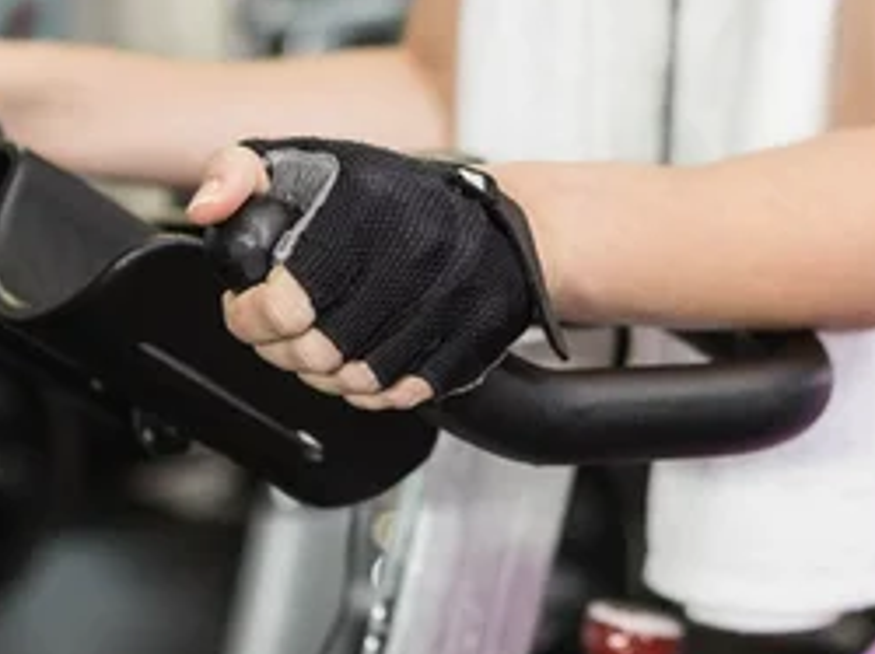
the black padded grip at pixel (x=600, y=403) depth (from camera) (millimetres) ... 1158
